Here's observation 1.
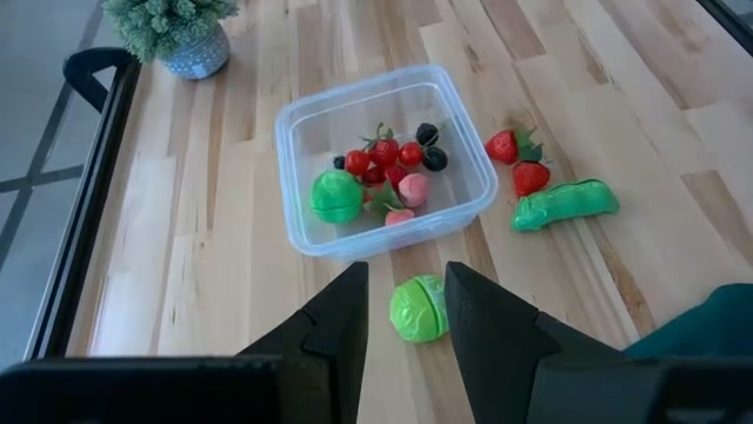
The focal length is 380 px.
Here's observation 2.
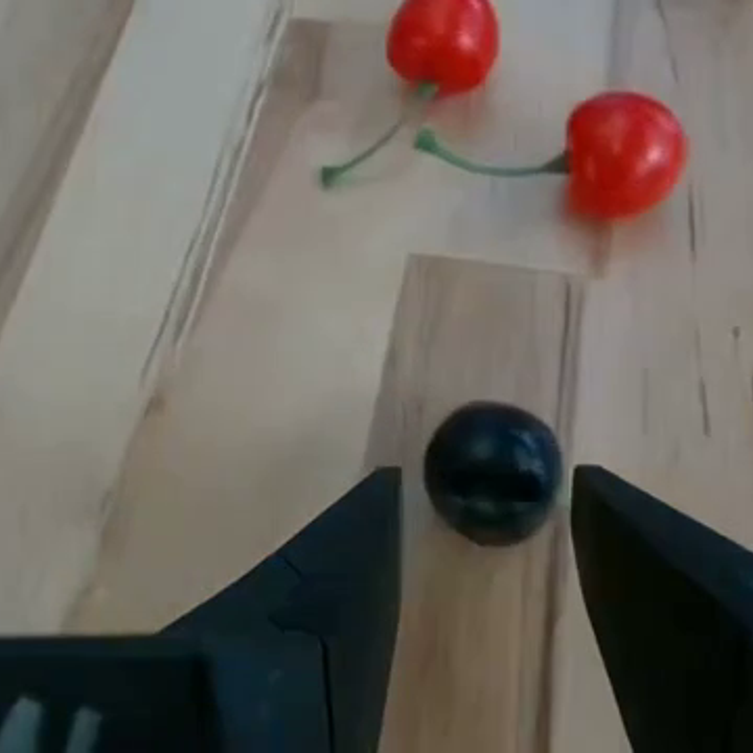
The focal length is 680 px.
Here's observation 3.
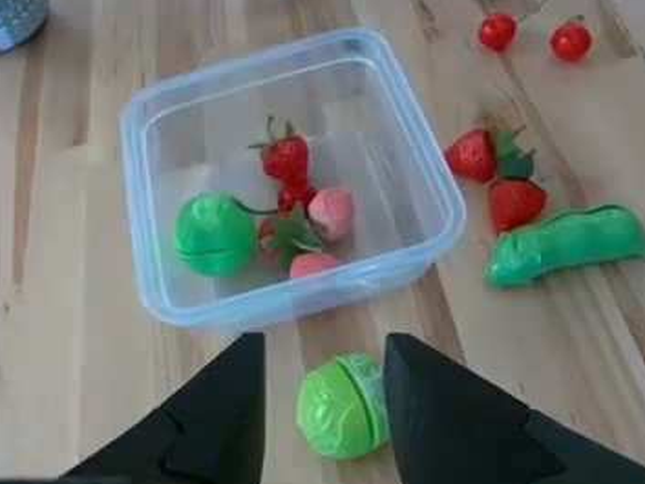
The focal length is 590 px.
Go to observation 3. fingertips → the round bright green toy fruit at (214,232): 24.7 cm
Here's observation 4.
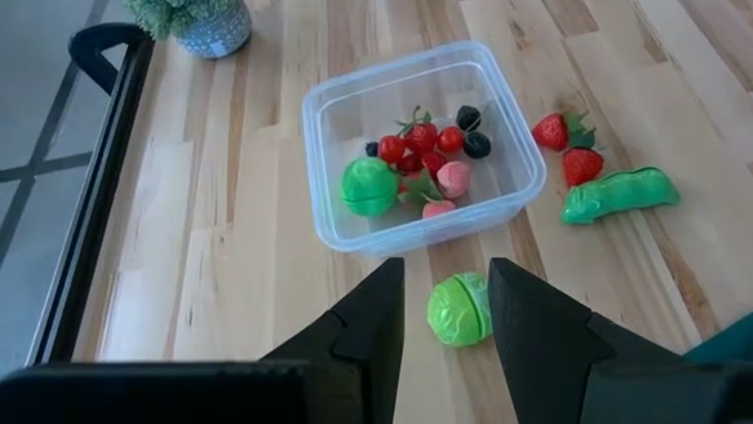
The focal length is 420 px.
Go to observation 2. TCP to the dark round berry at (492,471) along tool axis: 0.8 cm
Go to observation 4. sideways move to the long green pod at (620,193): 14.7 cm to the right
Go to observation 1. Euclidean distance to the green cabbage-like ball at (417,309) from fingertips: 18.8 cm
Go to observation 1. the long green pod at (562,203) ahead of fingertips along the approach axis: 21.2 cm
